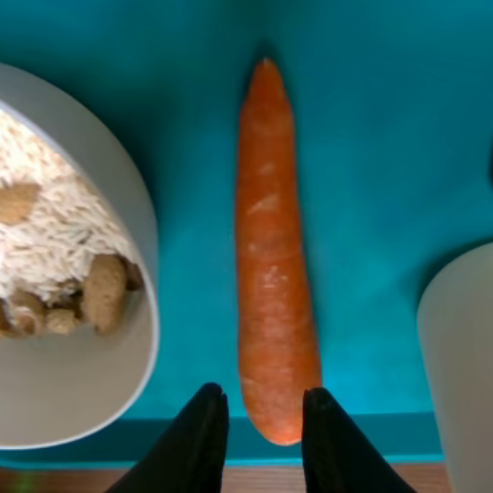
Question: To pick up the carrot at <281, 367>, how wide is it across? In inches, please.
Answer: 0.8 in

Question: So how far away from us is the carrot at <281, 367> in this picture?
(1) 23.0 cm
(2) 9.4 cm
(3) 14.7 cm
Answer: 3

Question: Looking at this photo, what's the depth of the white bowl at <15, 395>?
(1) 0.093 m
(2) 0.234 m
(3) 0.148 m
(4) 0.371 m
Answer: 3

